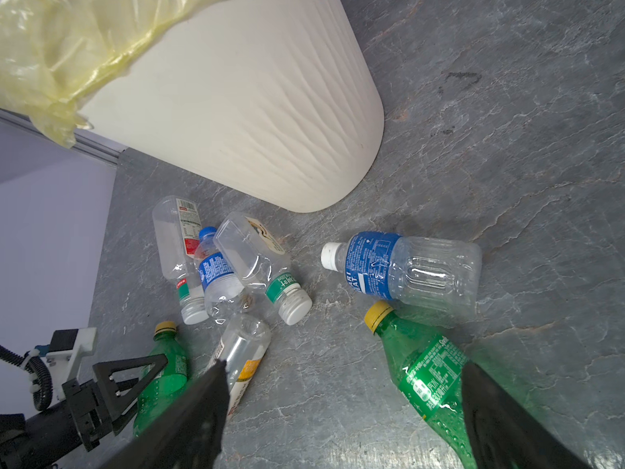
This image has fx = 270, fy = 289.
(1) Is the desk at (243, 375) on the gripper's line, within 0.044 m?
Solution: I can't tell, because I don't see any desk.
